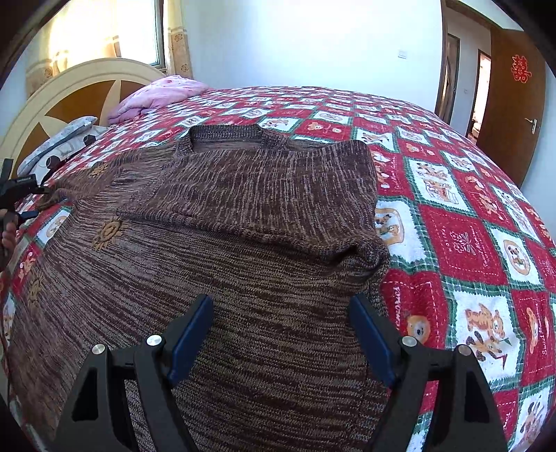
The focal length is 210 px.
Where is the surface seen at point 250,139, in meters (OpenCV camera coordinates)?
(-0.046, -0.156, 0.307)

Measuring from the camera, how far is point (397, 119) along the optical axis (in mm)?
477

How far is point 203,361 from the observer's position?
98 millimetres

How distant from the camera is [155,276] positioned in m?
0.134

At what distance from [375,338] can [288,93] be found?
3.308 feet

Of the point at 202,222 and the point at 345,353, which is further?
the point at 202,222

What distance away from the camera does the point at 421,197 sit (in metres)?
0.201

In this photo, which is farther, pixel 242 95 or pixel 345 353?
pixel 242 95

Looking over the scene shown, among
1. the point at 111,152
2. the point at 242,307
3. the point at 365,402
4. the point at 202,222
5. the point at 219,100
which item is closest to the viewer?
the point at 365,402

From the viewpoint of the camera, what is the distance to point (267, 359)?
99mm

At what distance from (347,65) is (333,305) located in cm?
225.1

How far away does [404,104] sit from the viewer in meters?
0.745

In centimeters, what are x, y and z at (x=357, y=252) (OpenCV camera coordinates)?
(4.9, 0.8, 12.9)

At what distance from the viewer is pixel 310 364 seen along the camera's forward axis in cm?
9.5

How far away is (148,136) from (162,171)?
1.145 ft

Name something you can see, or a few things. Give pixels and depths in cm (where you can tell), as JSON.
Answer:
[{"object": "brown knitted sweater", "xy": [215, 243], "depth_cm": 15.4}, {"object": "wooden door", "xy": [514, 115]}, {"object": "cream headboard", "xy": [83, 80]}]

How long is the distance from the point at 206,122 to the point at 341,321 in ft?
1.798

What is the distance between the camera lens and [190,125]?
0.465 m
